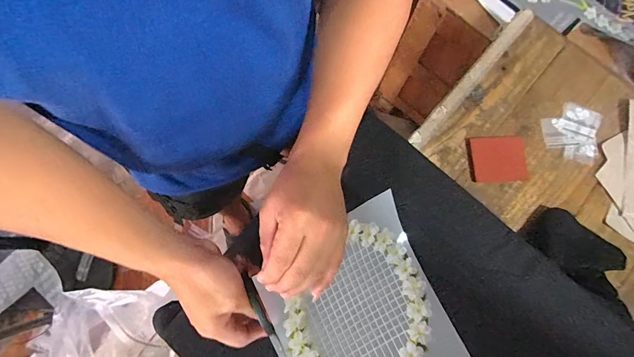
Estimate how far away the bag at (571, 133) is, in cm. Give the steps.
Opposite edges: (540, 123), (601, 123)
True span ≈ 10.7 cm
Span in the image = 601 - 540 = 61 px
Focal length ≈ 340 px
Depth = focal length × true span / span in the image = 340 × 10.7 / 61 = 59.6 cm
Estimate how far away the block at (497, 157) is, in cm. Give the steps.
Opposite edges: (467, 159), (526, 160)
True span ≈ 10.1 cm
Span in the image = √((526 - 467)² + (160 - 159)²) = 59 px
Depth = focal length × true span / span in the image = 340 × 10.1 / 59 = 58.2 cm
